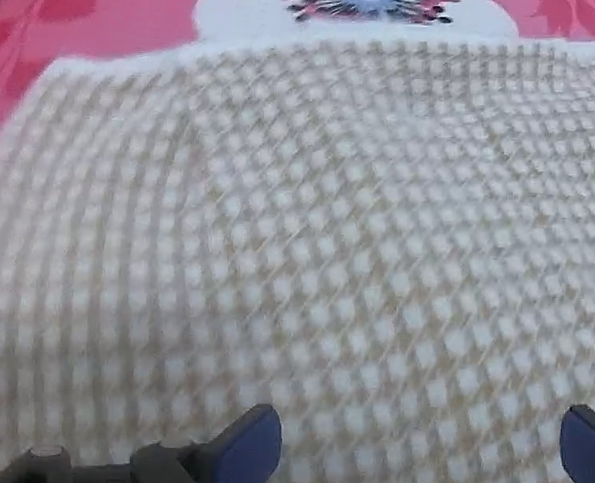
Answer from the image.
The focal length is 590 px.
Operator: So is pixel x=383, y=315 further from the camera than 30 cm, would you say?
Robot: no
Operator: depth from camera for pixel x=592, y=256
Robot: In this image, the depth of pixel x=592, y=256 is roughly 26.0 cm.
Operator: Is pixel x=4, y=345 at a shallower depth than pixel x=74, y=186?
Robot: yes
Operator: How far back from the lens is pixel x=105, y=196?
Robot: The range from the camera to pixel x=105, y=196 is 26.0 cm.
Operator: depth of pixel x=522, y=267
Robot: The range from the camera to pixel x=522, y=267 is 24.8 cm.
